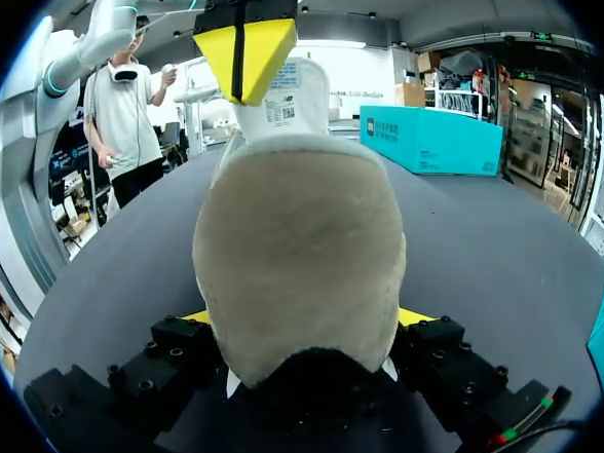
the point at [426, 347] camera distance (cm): 5.9
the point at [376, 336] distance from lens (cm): 6.2
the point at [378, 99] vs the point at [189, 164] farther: point at [378, 99]
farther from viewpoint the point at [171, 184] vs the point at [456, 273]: point at [171, 184]
